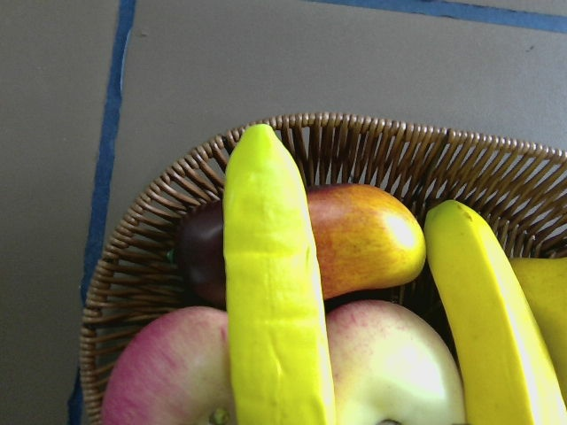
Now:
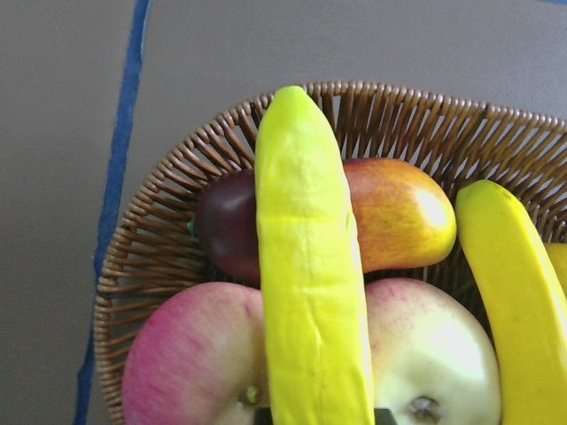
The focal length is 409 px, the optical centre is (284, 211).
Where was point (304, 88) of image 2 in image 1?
[272, 123]
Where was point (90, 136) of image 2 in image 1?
[74, 170]
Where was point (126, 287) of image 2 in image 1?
[110, 317]
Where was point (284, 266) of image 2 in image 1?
[249, 300]
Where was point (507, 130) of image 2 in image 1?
[469, 153]
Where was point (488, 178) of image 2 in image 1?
[456, 197]
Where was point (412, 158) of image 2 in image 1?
[383, 180]
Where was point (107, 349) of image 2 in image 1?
[93, 377]
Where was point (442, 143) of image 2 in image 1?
[410, 167]
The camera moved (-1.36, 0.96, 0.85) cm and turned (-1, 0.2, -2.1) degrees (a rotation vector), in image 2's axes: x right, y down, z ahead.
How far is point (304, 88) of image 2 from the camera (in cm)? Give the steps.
Same point in image 1: (272, 123)
Lens distortion: small
Corrected for the turn = (272, 123) rotated by (1, -0.2, 2.1) degrees = (274, 115)
Shift in x = 274 - 304 = -30 px
Pixels from centre = 274 - 284 = -10 px
Depth = (focal length * move right - pixels from centre * move ahead) / shift = (409 * (-1.36) - (-10) * 0.85) / (-30) = (-556.24 - (-8.5)) / (-30) = -547.74 / (-30) = 18.3 cm
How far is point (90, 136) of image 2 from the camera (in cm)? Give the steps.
Same point in image 1: (74, 170)
Lens distortion: small
Corrected for the turn = (74, 170) rotated by (1, -0.2, 2.1) degrees = (74, 155)
Shift in y = 155 - 136 = 19 px
Pixels from centre = 155 - 211 = -56 px
Depth = (focal length * move down - pixels from centre * move ahead) / shift = (409 * 0.96 - (-56) * 0.85) / 19 = (392.64 - (-47.6)) / 19 = 440.24 / 19 = 23.2 cm
